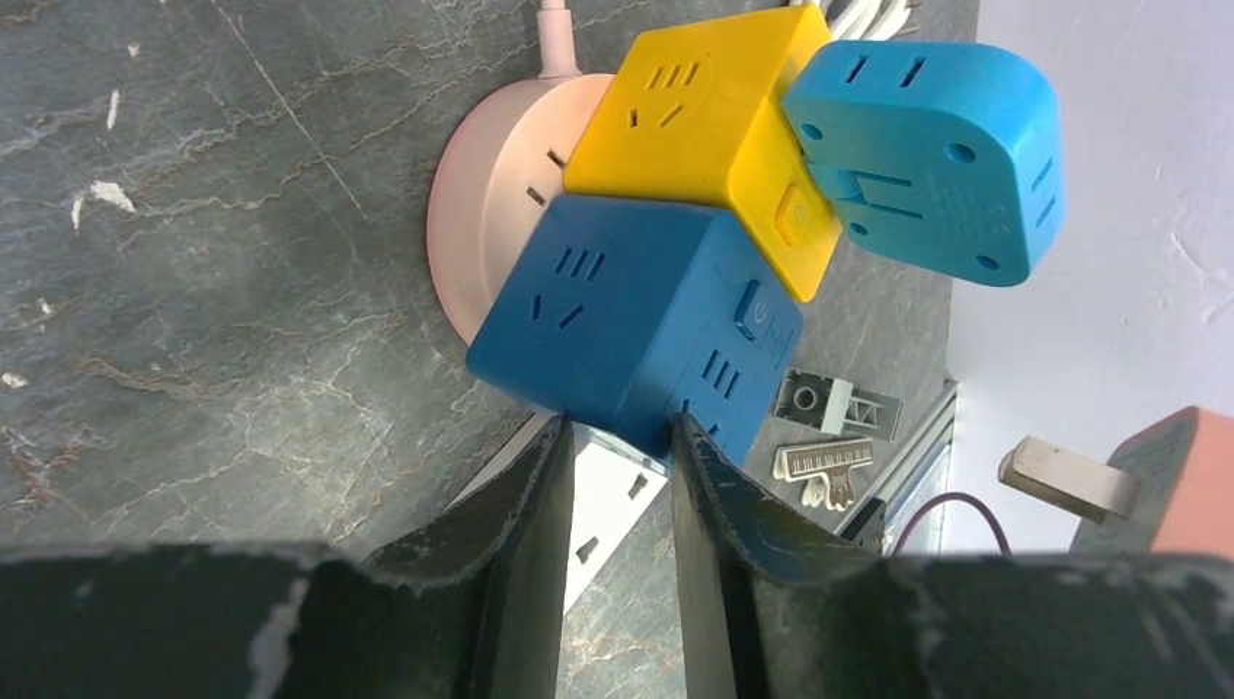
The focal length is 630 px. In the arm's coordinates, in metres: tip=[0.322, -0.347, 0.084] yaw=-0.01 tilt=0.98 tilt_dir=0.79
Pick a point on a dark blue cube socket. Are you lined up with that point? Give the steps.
Dark blue cube socket: pixel (641, 313)
Spot straight below the gripper: (618, 430)
Gap right in the picture ≈ 0.006 m
Gap up in the picture ≈ 0.027 m
Picture right, in the arm's axes = (cos(yaw), sin(yaw)) = (cos(-0.01), sin(-0.01)) = (1.000, -0.010)
Picture up, in the arm's axes = (-sin(yaw), cos(yaw)) = (0.010, 1.000)
Move = gap right × picture right + gap up × picture up = 0.006 × (1.000, -0.010) + 0.027 × (0.010, 1.000) = (0.006, 0.027) m
Goal = tip + move = (0.322, -0.347) + (0.006, 0.027) = (0.328, -0.320) m
Distance to move = √(0.006² + 0.027²) = 0.028 m
Lined up (within 0.02 m)? 0.028 ≥ 0.02, so no
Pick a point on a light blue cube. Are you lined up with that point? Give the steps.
Light blue cube: pixel (932, 152)
Spot straight below the gripper: (618, 430)
Gap right in the picture ≈ 0.042 m
Gap up in the picture ≈ 0.062 m
Picture right, in the arm's axes = (cos(yaw), sin(yaw)) = (cos(-0.01), sin(-0.01)) = (1.000, -0.010)
Picture up, in the arm's axes = (-sin(yaw), cos(yaw)) = (0.010, 1.000)
Move = gap right × picture right + gap up × picture up = 0.042 × (1.000, -0.010) + 0.062 × (0.010, 1.000) = (0.043, 0.062) m
Goal = tip + move = (0.322, -0.347) + (0.043, 0.062) = (0.365, -0.285) m
Distance to move = √(0.043² + 0.062²) = 0.075 m
Lined up (within 0.02 m)? 0.075 ≥ 0.02, so no
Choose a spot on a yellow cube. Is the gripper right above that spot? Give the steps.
Yellow cube: pixel (706, 131)
Spot straight below the gripper: (618, 430)
Gap right in the picture ≈ 0.032 m
Gap up in the picture ≈ 0.069 m
Picture right, in the arm's axes = (cos(yaw), sin(yaw)) = (cos(-0.01), sin(-0.01)) = (1.000, -0.010)
Picture up, in the arm's axes = (-sin(yaw), cos(yaw)) = (0.010, 1.000)
Move = gap right × picture right + gap up × picture up = 0.032 × (1.000, -0.010) + 0.069 × (0.010, 1.000) = (0.033, 0.069) m
Goal = tip + move = (0.322, -0.347) + (0.033, 0.069) = (0.355, -0.278) m
Distance to move = √(0.033² + 0.069²) = 0.076 m
Lined up (within 0.02 m)? 0.076 ≥ 0.02, so no
